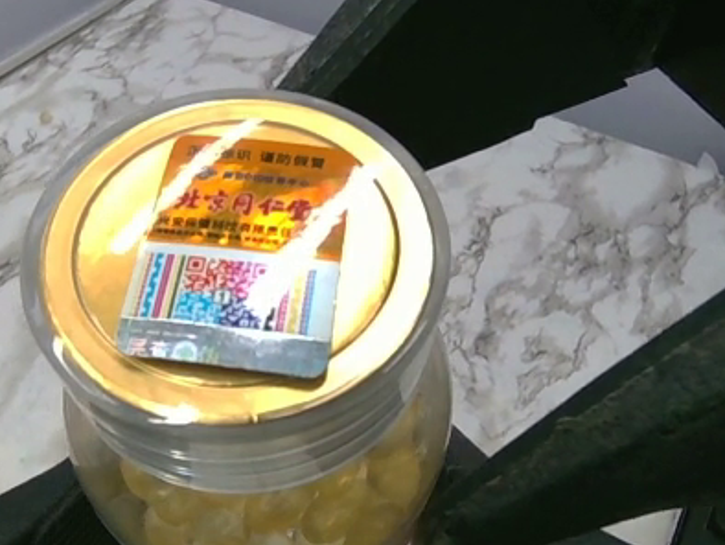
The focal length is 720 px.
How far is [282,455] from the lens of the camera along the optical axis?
0.203ft

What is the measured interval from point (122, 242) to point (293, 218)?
0.050 feet

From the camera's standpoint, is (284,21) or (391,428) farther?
(284,21)

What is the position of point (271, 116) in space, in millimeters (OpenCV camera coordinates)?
(-9, -15, 73)

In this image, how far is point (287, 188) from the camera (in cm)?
6.7

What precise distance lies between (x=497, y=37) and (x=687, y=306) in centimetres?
51.3

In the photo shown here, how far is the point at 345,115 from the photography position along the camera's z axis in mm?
75

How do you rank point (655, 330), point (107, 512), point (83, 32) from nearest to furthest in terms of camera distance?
point (107, 512) → point (655, 330) → point (83, 32)

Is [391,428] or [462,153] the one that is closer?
[391,428]

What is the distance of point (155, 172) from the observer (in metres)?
0.067

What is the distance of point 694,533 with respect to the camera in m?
0.425

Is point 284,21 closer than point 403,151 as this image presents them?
No

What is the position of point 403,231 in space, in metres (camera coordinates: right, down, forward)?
(0.004, -0.004, 0.066)

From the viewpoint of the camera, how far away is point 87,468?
0.085 m

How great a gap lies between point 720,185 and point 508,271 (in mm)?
233

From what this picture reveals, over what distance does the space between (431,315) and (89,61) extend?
30.59 inches

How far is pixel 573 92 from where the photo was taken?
118 mm

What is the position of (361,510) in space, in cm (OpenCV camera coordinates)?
(0.0, 2.8, 8.2)

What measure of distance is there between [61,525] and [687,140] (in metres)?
0.727

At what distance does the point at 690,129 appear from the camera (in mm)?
703

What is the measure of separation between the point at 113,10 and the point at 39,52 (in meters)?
0.107

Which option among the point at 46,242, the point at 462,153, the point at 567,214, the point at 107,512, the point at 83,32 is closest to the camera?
the point at 46,242

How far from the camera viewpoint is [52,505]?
8.9cm
